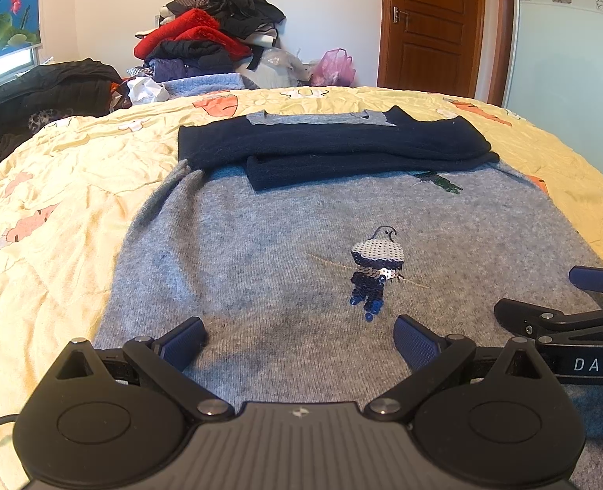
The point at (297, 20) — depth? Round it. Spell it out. one hundred seventy-four centimetres
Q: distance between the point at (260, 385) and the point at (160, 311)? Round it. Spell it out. seven centimetres
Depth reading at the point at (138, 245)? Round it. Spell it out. eighteen centimetres
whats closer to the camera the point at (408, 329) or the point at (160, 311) the point at (408, 329)
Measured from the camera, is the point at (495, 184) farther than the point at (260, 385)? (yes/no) yes
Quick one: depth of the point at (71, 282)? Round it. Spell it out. sixteen centimetres
